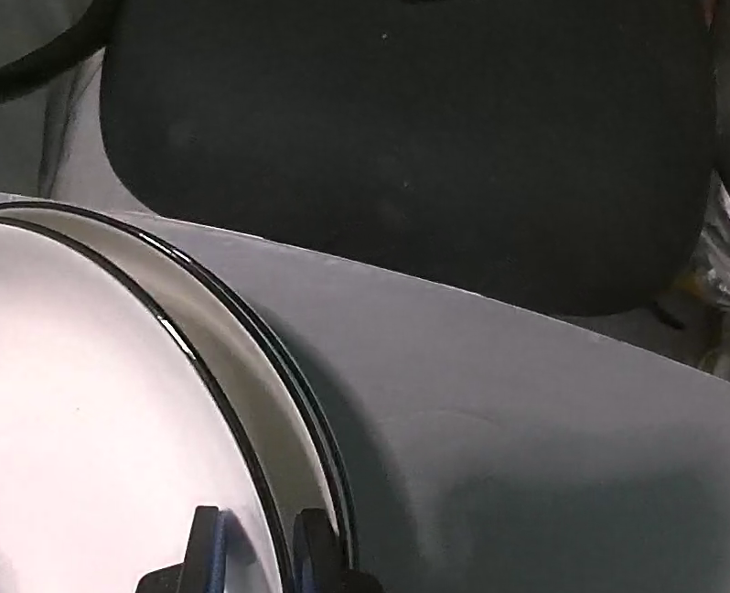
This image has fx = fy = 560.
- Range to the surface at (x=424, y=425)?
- 5.8 inches.
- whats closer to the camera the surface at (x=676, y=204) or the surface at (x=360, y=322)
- The surface at (x=360, y=322).
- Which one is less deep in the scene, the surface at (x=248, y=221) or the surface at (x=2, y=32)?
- The surface at (x=248, y=221).
